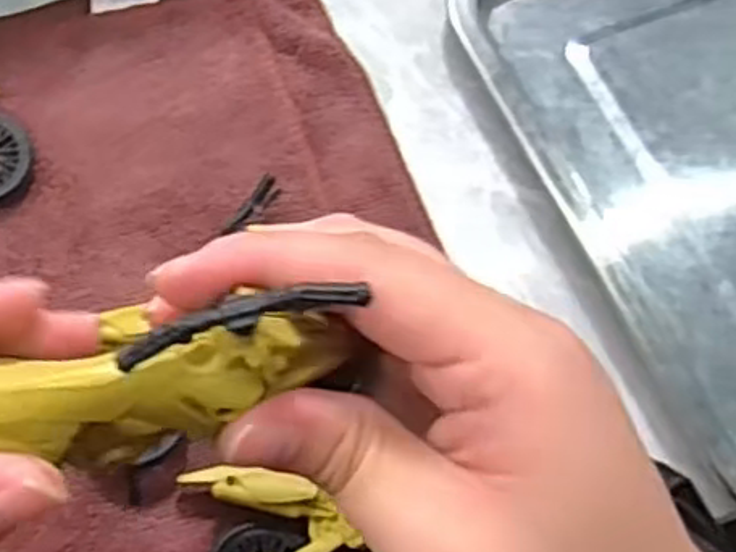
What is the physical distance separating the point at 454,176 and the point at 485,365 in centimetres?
22.6

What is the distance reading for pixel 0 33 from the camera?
377 millimetres

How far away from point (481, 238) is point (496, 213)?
0.041 ft

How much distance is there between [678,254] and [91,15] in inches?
10.23

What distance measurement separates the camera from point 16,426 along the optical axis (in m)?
0.176

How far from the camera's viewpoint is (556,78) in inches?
16.94

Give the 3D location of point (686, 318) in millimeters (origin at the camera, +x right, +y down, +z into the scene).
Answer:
(119, 14, 409)

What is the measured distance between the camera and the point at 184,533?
0.335 meters

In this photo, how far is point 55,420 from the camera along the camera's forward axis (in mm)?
180

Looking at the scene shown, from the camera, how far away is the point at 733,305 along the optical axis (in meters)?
0.414

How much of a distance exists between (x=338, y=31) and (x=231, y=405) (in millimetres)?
259

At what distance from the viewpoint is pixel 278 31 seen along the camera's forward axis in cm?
40.3

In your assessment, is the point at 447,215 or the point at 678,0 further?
the point at 678,0

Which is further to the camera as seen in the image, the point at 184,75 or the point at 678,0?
the point at 678,0

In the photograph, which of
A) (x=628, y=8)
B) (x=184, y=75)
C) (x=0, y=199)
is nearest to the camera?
(x=0, y=199)

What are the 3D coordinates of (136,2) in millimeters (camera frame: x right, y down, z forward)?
(-98, -117, 392)

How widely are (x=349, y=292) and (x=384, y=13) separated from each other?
0.273 meters

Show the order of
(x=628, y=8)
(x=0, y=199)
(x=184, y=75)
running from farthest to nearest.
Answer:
(x=628, y=8), (x=184, y=75), (x=0, y=199)

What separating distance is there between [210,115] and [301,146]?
0.039 meters

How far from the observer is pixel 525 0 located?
17.37 inches

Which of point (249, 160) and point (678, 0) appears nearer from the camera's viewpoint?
point (249, 160)

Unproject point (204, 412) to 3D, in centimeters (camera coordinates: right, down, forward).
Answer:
(-3.3, 2.7, 19.5)

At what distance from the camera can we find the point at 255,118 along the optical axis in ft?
1.277
